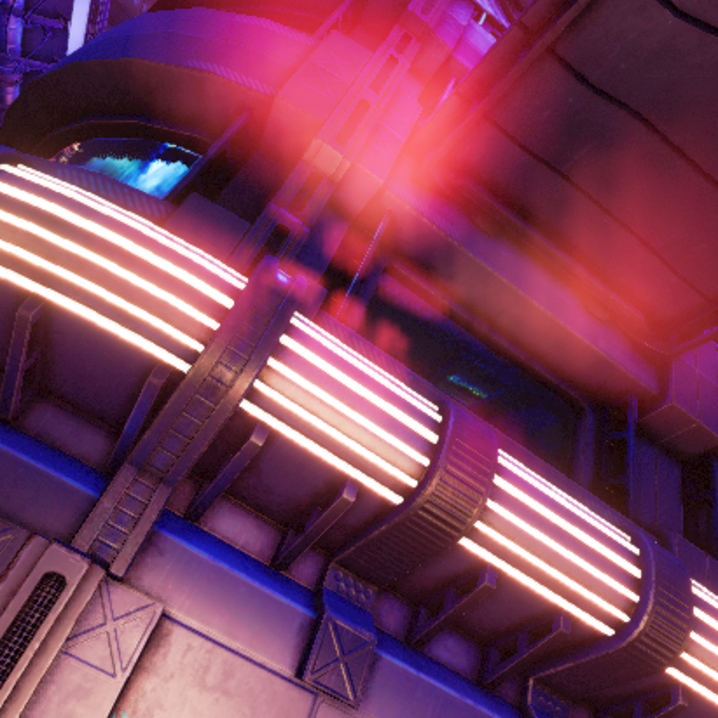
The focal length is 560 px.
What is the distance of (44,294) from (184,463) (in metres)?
1.23

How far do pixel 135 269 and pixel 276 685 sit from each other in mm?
2567

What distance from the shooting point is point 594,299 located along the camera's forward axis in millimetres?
6554

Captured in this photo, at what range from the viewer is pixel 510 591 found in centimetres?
407

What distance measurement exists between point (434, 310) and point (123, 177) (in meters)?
3.55

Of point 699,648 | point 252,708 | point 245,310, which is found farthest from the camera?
point 699,648

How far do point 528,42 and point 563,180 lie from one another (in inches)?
60.2

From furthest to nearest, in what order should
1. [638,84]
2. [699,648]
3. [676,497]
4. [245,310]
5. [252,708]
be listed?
[676,497]
[638,84]
[699,648]
[252,708]
[245,310]

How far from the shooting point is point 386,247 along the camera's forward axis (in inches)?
235

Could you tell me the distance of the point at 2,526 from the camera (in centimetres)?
288

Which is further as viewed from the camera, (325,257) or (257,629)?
(325,257)

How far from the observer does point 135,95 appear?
5.47 metres

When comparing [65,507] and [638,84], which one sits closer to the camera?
[65,507]

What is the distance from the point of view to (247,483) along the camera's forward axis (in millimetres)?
3791

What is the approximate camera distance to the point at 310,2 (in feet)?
22.9

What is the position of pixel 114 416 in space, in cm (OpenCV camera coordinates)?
(-156, 34, 359)

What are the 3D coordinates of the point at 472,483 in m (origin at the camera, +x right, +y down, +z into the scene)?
(0.70, 0.74, 3.62)

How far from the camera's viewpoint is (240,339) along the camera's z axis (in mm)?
3182

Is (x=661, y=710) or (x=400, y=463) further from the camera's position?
(x=661, y=710)

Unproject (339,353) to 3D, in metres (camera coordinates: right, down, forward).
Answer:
(-0.13, -0.05, 3.54)

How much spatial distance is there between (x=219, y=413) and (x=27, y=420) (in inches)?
52.9

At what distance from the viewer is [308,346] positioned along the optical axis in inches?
135

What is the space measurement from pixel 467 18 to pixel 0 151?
6725 mm
